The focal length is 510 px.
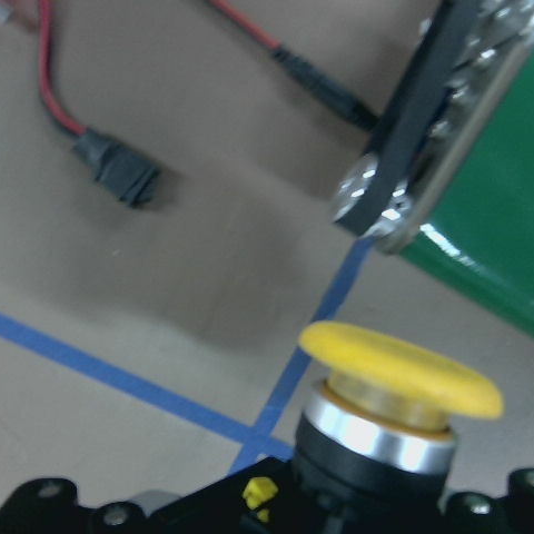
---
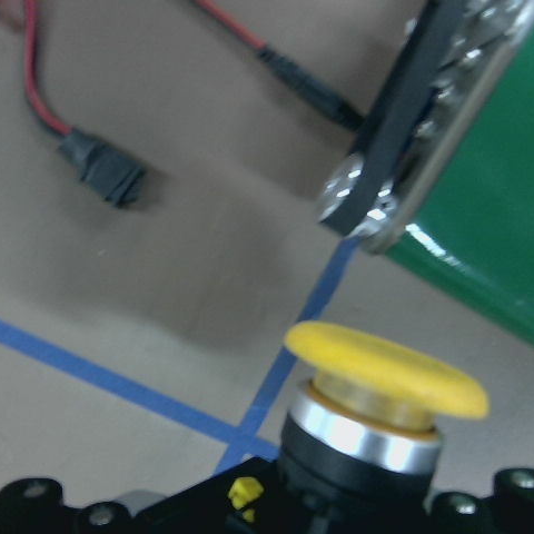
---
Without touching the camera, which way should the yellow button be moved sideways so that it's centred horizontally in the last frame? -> Left
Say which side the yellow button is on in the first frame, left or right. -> Right
